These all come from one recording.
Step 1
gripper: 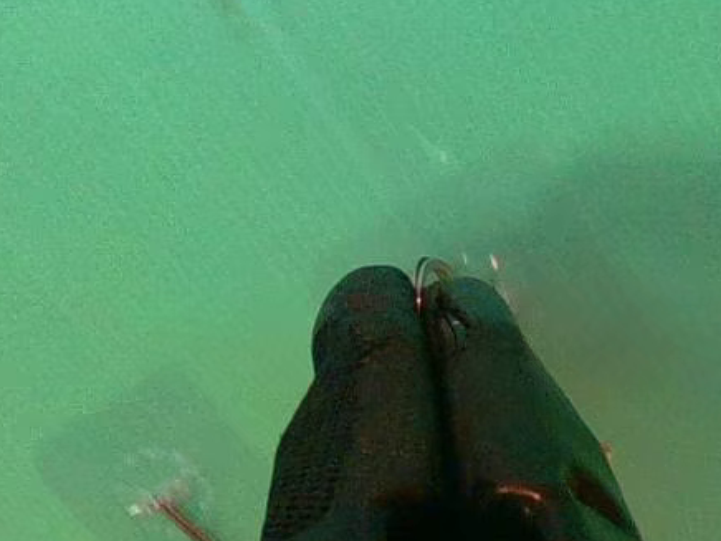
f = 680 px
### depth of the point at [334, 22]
0.111 m

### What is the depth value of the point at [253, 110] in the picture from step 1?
0.119 m

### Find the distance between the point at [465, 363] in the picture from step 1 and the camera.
0.072 m

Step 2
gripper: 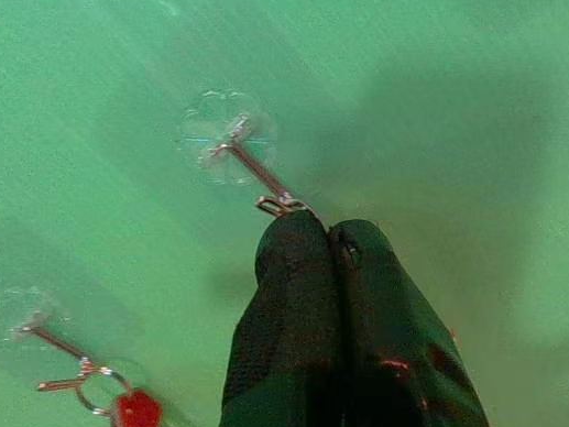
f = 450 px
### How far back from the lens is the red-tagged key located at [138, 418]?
0.153 m

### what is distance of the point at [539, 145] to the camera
0.109 m

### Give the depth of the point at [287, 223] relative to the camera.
0.093 m

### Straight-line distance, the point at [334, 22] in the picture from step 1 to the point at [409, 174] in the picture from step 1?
0.028 m

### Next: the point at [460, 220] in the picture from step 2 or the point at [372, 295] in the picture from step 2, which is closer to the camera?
the point at [372, 295] in the picture from step 2

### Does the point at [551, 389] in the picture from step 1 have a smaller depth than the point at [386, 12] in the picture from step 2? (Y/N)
Y

